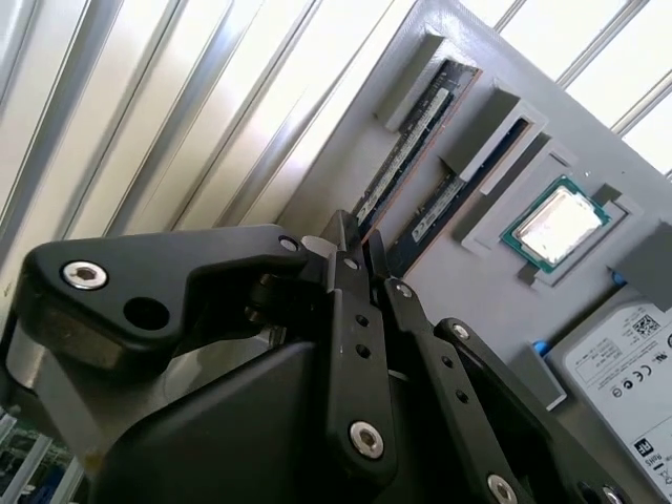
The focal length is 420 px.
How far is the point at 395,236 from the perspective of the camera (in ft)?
0.65

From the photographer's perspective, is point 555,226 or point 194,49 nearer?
point 194,49

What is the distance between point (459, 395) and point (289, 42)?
5.50 inches

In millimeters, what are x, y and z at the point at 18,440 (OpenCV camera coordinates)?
(-186, 111, 242)

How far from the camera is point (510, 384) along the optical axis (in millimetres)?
102

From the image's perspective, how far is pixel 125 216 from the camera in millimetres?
191

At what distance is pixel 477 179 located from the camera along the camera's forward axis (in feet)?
0.54

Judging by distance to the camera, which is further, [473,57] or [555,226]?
[555,226]

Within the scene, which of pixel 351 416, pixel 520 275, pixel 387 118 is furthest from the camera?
pixel 520 275

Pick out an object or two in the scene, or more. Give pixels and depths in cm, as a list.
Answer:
- hard drive [620, 366]: 20.1 cm
- ram [407, 153]: 13.9 cm
- processor chip [555, 225]: 18.8 cm

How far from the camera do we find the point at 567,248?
0.20m

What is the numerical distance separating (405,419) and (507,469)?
0.02 metres

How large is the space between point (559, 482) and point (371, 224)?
0.09 meters

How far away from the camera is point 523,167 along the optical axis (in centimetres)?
17.6

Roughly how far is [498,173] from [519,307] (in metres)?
0.10

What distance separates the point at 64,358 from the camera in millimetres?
64

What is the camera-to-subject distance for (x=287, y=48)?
0.525 ft

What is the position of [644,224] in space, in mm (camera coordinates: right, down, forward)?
(153, -13, 204)
